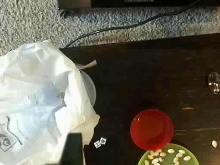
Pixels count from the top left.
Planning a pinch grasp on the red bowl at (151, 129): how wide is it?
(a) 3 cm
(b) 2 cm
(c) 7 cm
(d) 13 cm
(d)
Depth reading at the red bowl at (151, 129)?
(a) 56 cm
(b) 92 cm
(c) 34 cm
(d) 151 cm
(b)
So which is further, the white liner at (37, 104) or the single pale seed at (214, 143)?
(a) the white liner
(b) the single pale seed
(b)
